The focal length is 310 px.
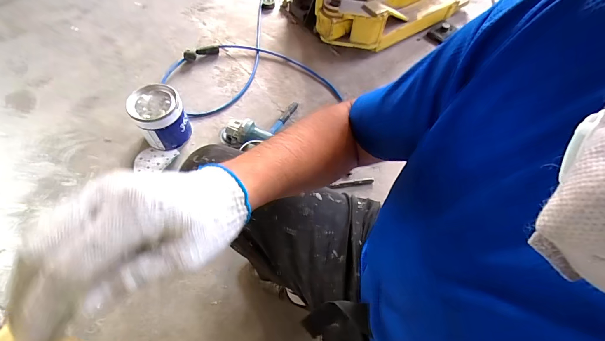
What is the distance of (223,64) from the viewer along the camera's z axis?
125.3 cm

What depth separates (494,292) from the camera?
0.218m

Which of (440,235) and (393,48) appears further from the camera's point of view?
(393,48)

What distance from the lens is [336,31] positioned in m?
1.205

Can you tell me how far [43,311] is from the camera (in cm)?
14.0

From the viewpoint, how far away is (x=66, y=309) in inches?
5.69

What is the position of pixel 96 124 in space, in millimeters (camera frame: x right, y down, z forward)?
(-723, -163, 1089)

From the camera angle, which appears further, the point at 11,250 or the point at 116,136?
the point at 116,136

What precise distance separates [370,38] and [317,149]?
109.2 cm

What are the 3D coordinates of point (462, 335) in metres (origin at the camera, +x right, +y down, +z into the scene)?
(0.125, 0.129, 0.243)

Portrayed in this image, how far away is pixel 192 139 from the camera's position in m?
1.040

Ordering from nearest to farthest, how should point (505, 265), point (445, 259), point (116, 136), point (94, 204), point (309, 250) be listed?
point (94, 204) → point (505, 265) → point (445, 259) → point (309, 250) → point (116, 136)

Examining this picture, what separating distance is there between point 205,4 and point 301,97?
0.828 metres

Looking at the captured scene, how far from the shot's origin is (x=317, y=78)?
1225mm

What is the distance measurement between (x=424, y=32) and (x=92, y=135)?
141.1 cm

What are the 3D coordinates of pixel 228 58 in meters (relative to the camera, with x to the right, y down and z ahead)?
(-0.305, -0.461, 1.276)

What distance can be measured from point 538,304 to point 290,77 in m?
1.122

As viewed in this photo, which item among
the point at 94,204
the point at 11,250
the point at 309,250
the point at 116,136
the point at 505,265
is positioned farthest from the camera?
the point at 116,136

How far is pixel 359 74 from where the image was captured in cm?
123.7

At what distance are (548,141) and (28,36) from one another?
1872 mm

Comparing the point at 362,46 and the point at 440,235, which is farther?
the point at 362,46

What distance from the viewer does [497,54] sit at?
212 mm

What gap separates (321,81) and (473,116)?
1.039m
